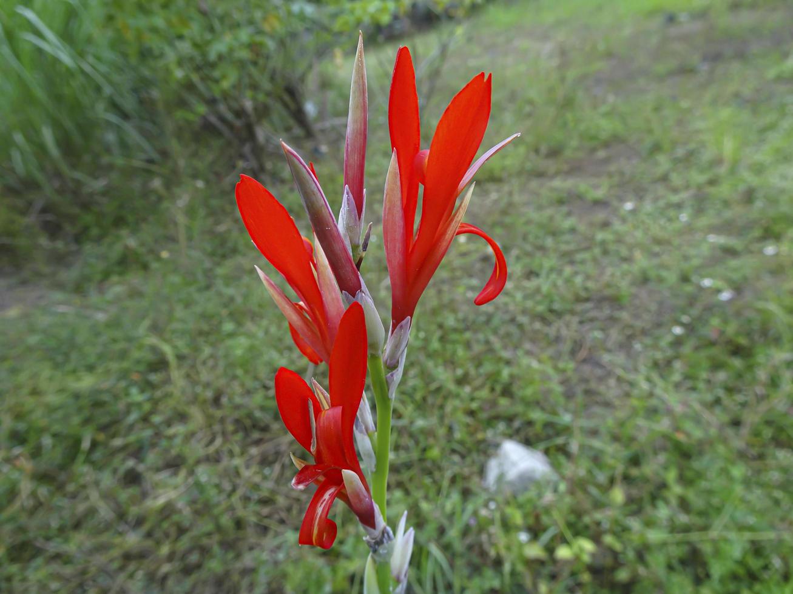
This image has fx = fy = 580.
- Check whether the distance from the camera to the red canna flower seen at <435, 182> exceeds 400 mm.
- No
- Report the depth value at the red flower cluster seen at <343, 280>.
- 158 mm
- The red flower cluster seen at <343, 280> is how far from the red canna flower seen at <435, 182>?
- 36 mm
